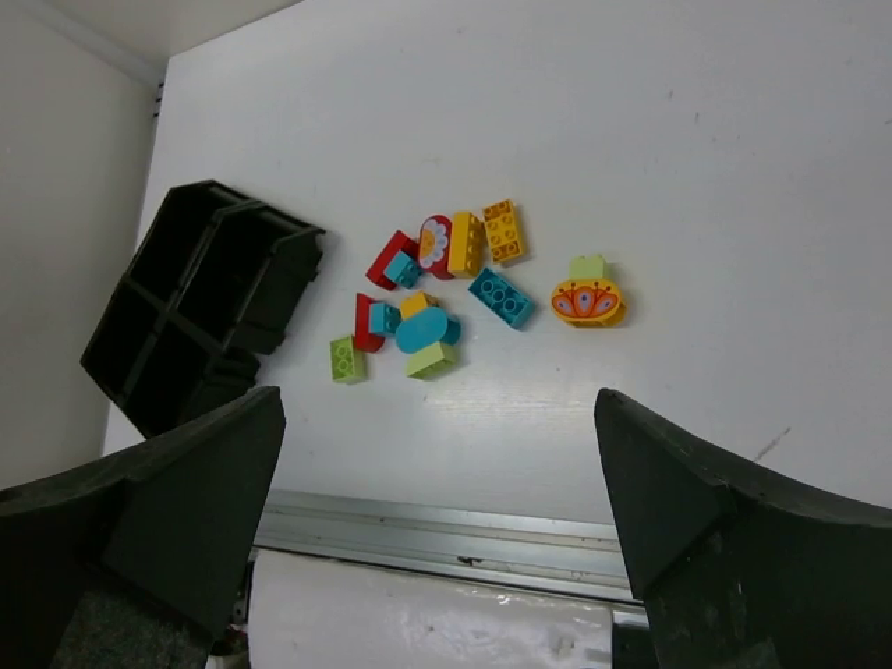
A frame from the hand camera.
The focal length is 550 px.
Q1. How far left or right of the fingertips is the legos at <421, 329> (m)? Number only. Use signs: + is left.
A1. +0.033

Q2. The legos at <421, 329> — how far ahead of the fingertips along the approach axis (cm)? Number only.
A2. 27.9

